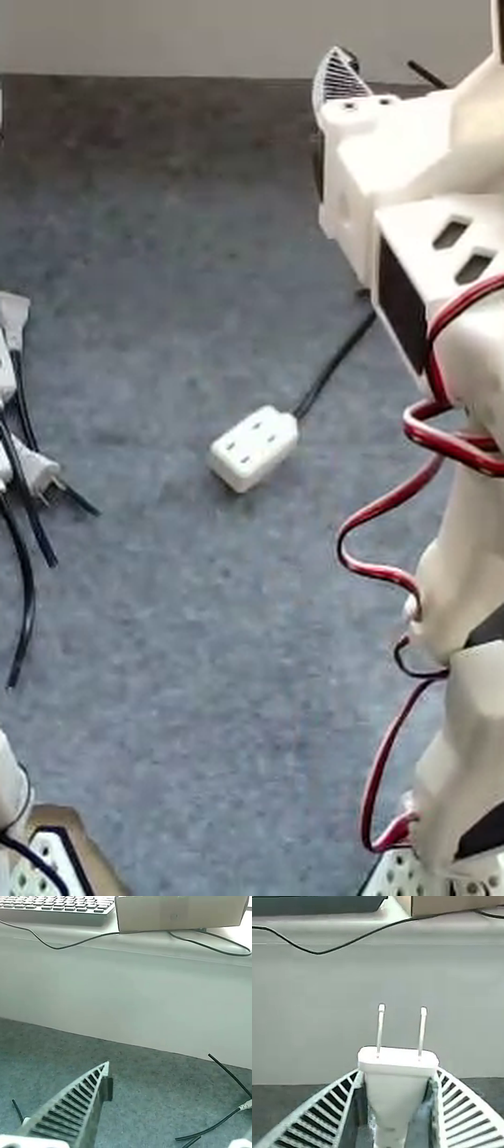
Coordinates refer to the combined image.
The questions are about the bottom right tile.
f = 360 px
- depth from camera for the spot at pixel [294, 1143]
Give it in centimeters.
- 9.5 centimeters from the camera.
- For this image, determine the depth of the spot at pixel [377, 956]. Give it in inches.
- I'd estimate 16.6 inches.
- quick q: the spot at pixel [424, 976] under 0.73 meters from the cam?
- Yes.
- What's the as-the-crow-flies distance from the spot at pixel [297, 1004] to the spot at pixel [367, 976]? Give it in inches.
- roughly 3.9 inches
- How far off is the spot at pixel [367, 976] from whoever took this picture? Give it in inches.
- Maybe 17.3 inches.
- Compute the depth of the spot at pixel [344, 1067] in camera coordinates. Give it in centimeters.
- 53.9 centimeters, roughly.
